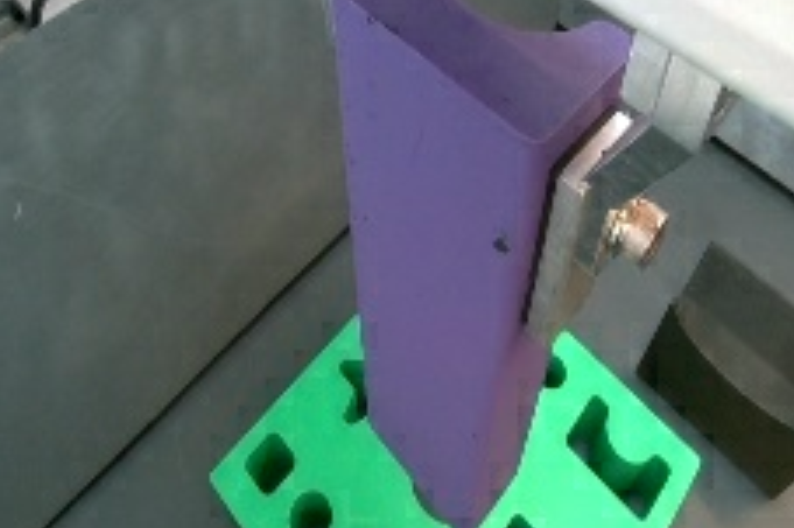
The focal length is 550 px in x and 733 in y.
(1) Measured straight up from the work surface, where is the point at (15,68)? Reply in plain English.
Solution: Its height is 17.8 cm.
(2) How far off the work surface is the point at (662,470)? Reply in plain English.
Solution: It's 4.2 cm up.
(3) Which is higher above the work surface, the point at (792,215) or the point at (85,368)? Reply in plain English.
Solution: It's the point at (85,368).
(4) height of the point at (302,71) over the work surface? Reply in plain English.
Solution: It's 8.5 cm up.
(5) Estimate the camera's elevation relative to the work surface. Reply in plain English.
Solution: The camera is at 37.9 cm.
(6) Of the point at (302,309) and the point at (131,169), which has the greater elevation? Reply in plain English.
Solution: The point at (131,169) is higher.
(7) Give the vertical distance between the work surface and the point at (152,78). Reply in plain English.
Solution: Its height is 13.4 cm.
